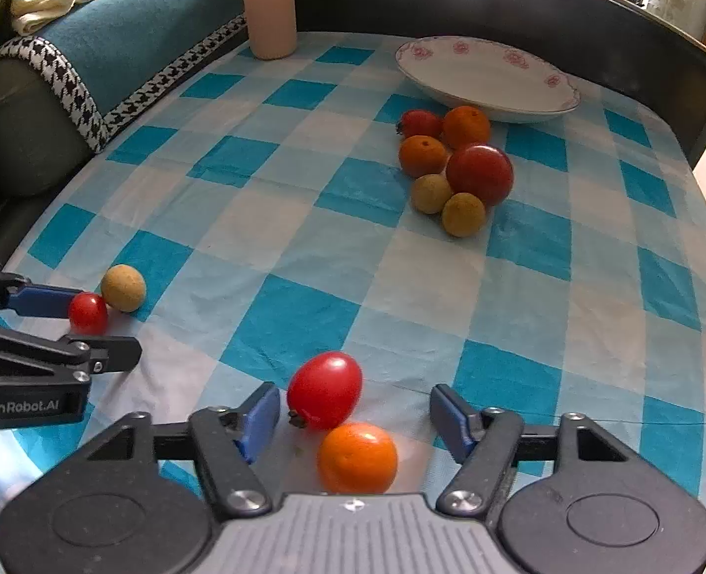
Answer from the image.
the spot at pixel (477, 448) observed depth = 7.5 cm
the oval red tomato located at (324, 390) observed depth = 14.0 cm
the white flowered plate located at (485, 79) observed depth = 32.2 cm
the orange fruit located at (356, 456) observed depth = 12.0 cm
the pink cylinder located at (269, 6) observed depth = 31.6 cm
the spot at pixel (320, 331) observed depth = 18.2 cm
